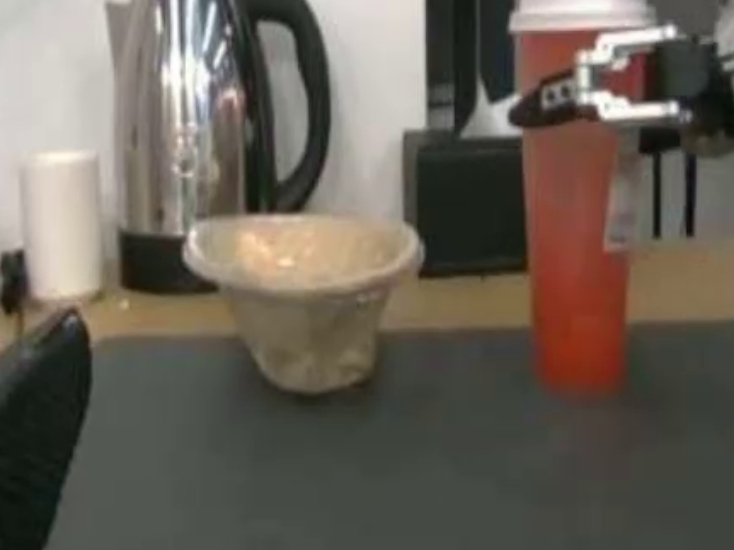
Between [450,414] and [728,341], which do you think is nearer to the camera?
[450,414]

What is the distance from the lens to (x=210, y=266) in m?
0.502

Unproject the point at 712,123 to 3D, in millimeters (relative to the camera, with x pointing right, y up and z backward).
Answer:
(181, 60, -438)

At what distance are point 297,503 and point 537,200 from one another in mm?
211

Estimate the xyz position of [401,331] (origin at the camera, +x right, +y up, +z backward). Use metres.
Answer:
(0.025, -0.032, -0.644)

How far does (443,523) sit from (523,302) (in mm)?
337

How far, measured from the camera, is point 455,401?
52.0cm

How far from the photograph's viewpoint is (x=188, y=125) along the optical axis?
0.745m

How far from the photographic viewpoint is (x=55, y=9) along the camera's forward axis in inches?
34.29

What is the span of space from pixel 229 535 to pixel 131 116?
17.44 inches

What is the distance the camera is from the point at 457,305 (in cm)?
70.9

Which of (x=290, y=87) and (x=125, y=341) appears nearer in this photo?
(x=125, y=341)

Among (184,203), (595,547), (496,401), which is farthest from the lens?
(184,203)

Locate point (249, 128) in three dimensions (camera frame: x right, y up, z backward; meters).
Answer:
(-0.112, 0.104, -0.787)

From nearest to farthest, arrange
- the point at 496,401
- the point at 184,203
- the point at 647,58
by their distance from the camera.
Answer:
1. the point at 647,58
2. the point at 496,401
3. the point at 184,203

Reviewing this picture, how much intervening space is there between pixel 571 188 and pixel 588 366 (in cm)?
8.6

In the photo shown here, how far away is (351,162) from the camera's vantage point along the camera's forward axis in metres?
0.890

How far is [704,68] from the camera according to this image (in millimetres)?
436

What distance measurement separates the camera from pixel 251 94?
791mm

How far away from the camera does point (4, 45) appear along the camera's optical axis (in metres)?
0.879

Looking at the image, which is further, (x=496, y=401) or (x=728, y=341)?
(x=728, y=341)

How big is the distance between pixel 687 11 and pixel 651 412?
1569 millimetres

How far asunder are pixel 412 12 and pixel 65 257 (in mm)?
394
